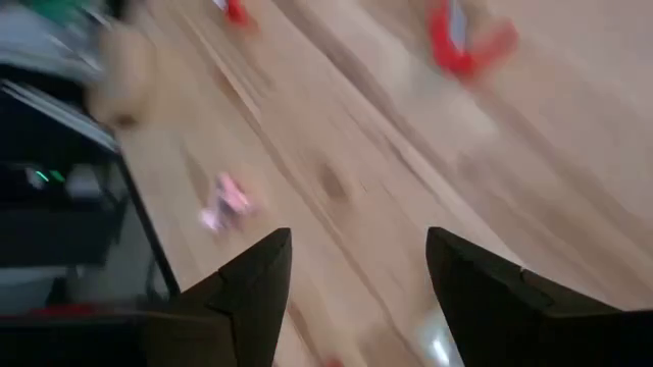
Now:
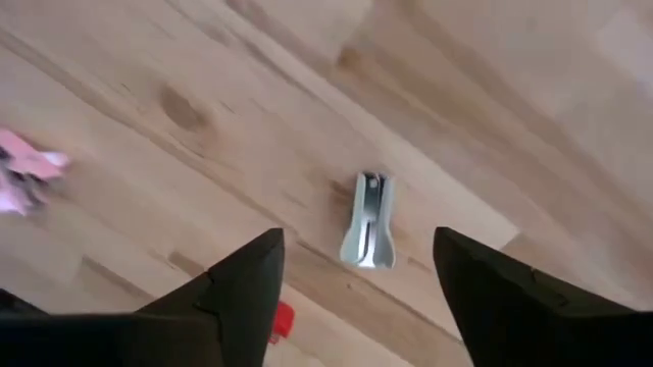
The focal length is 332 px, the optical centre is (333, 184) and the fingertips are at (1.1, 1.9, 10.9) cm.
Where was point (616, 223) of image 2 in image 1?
out of view
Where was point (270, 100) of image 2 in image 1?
[397, 188]
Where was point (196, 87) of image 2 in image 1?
[346, 169]
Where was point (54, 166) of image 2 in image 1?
[242, 203]
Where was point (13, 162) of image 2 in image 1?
[225, 194]
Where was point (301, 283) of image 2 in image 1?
[369, 355]
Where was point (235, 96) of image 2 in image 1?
[371, 181]
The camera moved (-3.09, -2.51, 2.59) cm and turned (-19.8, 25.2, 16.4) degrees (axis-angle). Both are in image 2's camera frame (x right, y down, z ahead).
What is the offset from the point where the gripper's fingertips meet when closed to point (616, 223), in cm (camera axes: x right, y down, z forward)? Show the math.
Match in image 1: out of view, so can't triangulate
Depth by eye ≈ 18.3 cm
Right of the camera ≈ 15.8 cm
Down from the camera ≈ 2.2 cm
From the fingertips = (right, down, depth) − fingertips = (15.8, 2.2, 18.3) − (1.1, 1.9, 10.9) = (14.7, 0.3, 7.4) cm
If I closed now, would that point be between the fingertips? no
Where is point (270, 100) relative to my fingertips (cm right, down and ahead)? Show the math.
Match in image 1: (397, 188)
Lens distortion: small
With the camera's turn undone = (397, 188) rotated by (19.8, -25.2, -16.4) degrees = (229, 70)
Disparity in x = 229 − 270 = -41 px
Pixels from centre = 229 − 333 = -104 px
Depth = (focal length × move right − pixels from centre × move ahead) / disparity = (332 × (-3.09) − (-104) × 2.59) / (-41) = (-1025.88 − (-269.36)) / (-41) = -756.52 / (-41) = 18.5 cm
Right of the camera = (x − centre x) × depth / focal length = (270 − 333) × 18.5 / 332 = -3.5 cm
Down from the camera = (y − centre y) × depth / focal length = (100 − 184) × 18.5 / 332 = -4.7 cm
From the fingertips = (right, down, depth) − fingertips = (-3.5, -4.7, 18.5) − (1.1, 1.9, 10.9) = (-4.6, -6.6, 7.6) cm
If I closed now, would that point be between the fingertips? no
